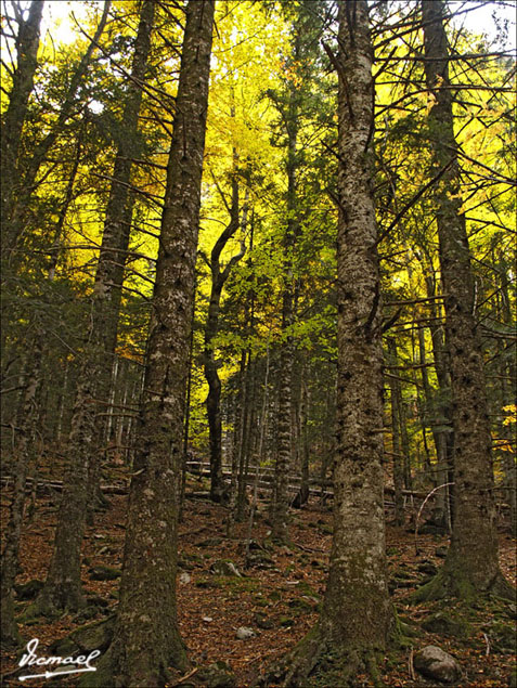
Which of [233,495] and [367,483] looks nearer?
[367,483]

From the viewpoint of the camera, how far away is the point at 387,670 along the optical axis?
135 inches

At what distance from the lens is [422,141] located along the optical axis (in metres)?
6.50

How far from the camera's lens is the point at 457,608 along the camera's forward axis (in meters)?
5.38

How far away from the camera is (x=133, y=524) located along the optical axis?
4027 mm

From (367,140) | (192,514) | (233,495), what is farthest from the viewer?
(192,514)

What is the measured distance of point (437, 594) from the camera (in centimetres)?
607

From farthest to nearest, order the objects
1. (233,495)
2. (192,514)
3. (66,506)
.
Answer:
1. (192,514)
2. (233,495)
3. (66,506)

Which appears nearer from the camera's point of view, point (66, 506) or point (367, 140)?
point (367, 140)

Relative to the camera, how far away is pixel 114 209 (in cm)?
814

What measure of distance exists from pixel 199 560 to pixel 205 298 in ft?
33.4

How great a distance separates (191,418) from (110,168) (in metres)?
12.5

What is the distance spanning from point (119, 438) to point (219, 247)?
13.2 metres

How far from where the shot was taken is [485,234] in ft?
42.3

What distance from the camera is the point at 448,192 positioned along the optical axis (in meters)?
6.50

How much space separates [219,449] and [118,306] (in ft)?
25.0

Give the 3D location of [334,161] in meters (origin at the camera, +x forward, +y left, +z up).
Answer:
(8.23, -1.46, 3.50)

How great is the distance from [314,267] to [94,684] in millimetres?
11611

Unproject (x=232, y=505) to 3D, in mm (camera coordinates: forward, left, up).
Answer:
(12156, 739, -4590)

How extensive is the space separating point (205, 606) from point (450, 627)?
3.91 metres

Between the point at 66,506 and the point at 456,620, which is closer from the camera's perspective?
the point at 456,620

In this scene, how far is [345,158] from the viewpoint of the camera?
4.77m

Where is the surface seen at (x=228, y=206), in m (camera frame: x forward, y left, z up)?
(17.11, 1.21, 5.51)
